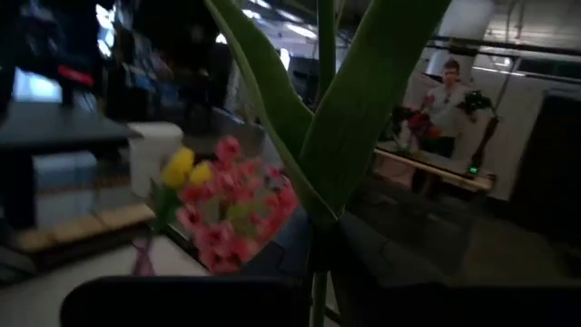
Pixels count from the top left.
What's the camera's distance to pixel 474,189, in metres? Number only. 2.24
Does the camera see pixel 486,56 from a shorter distance than pixel 162,155? Return a boolean. False
Order pixel 88,36 and pixel 148,143 by distance to the camera: which is closest? pixel 88,36
Need depth of pixel 370,19 from the camera. (Unit: metres) Number only. 0.07
